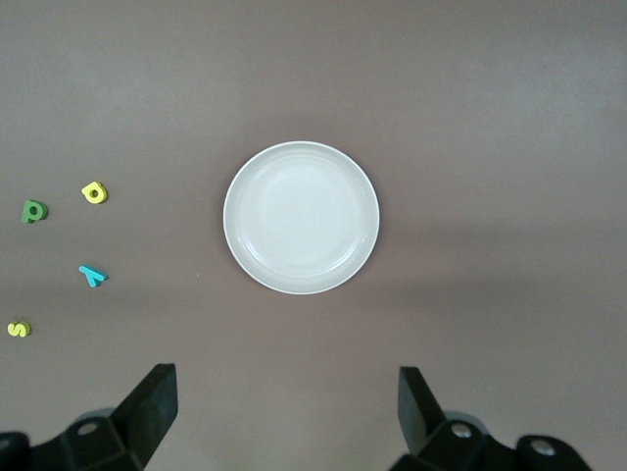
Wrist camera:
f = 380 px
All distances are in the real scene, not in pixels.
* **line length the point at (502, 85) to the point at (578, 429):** 525mm
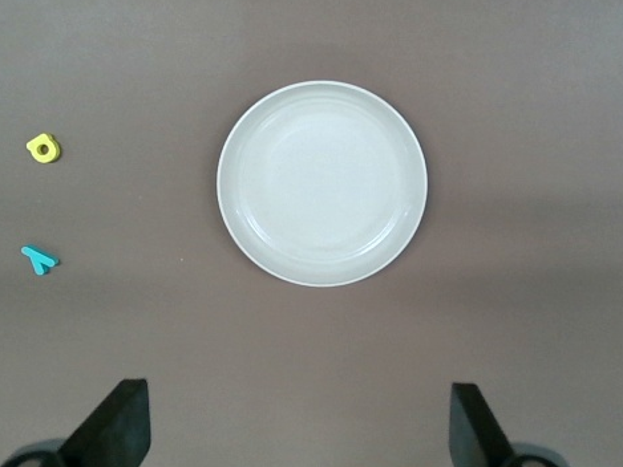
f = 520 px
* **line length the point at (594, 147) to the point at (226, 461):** 517mm
